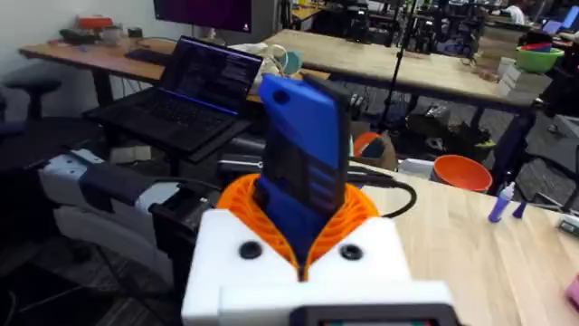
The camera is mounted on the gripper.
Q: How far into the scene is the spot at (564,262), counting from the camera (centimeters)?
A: 65.1
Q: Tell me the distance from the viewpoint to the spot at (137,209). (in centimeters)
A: 36.5
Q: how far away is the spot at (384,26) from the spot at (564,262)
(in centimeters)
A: 387.7
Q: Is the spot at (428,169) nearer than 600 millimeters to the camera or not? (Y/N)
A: N
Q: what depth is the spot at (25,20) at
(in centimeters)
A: 157.8
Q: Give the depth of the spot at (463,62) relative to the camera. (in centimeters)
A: 234.5
